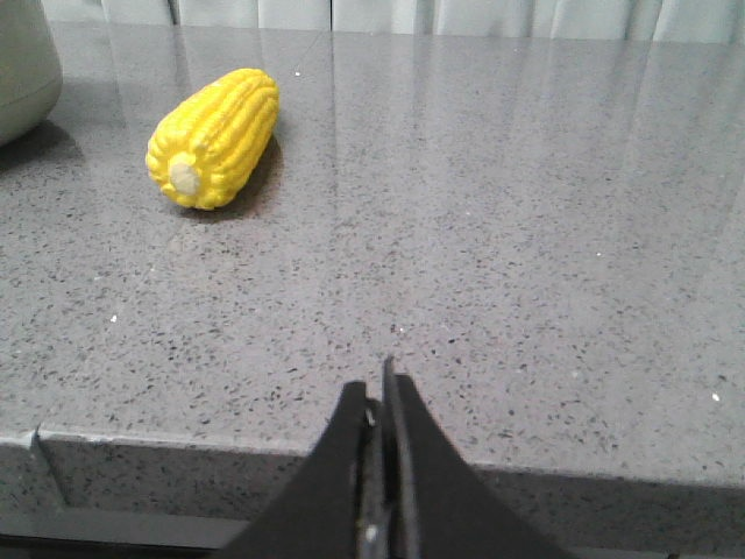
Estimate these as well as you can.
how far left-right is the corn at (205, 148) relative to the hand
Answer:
left by 8.3 centimeters
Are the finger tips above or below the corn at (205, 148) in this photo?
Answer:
below
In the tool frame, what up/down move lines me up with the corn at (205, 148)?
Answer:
up by 2.7 centimeters
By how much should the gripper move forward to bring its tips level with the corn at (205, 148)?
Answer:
~18.2 centimeters
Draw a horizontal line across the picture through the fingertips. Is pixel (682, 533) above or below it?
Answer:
below
